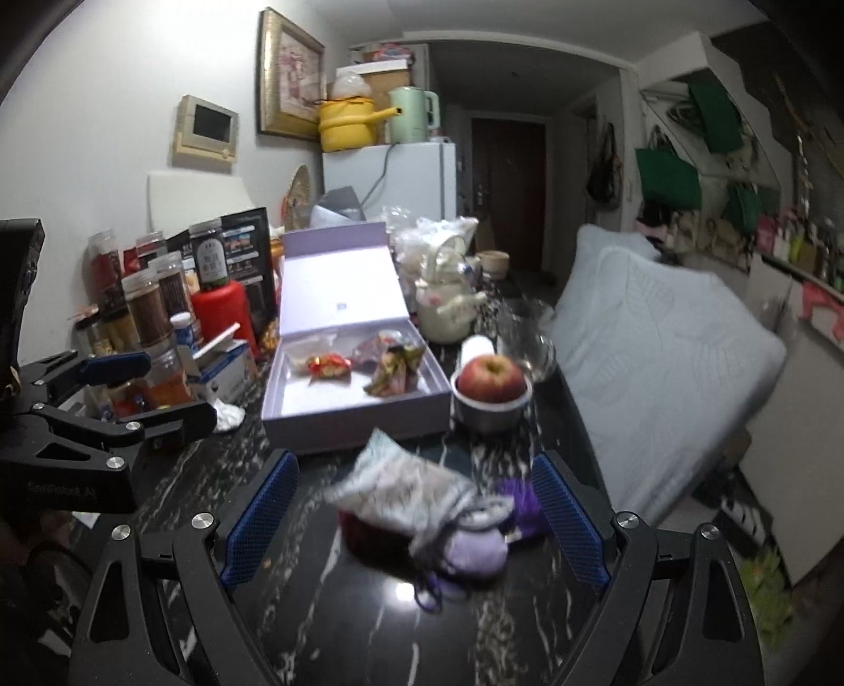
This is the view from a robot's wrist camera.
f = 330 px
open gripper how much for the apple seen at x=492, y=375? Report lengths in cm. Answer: Best guess: 7.9 cm.
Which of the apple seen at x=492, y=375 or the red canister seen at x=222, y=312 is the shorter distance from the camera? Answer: The apple, by the look of it.
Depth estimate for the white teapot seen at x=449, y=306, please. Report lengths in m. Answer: The camera is 0.522 m from the white teapot seen at x=449, y=306.
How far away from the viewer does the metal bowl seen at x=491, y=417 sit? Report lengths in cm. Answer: Estimated at 35.0 cm.
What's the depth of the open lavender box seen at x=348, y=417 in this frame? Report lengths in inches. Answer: Estimated at 13.7 in.
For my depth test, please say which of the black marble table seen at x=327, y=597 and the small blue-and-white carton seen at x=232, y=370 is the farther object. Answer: The small blue-and-white carton is further away.
